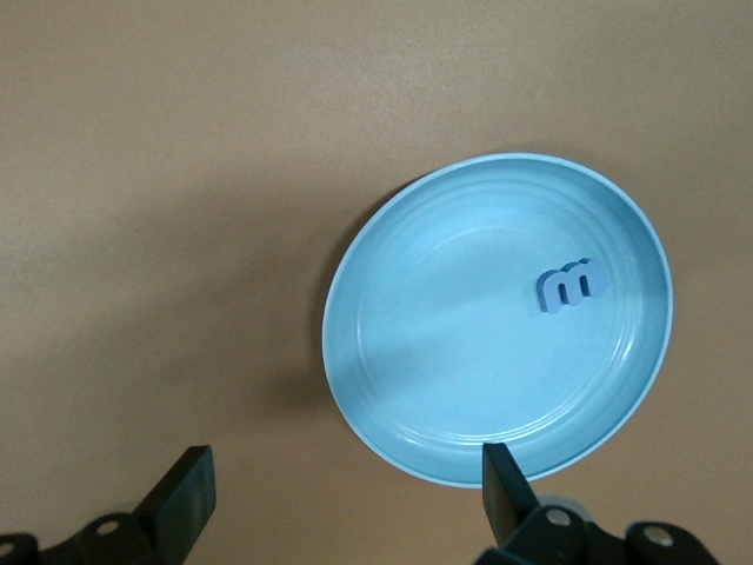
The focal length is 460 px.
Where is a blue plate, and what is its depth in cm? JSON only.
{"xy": [498, 311], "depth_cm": 26.8}
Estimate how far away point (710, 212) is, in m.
0.266
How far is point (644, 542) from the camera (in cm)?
9.4
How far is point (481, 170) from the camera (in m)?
0.233
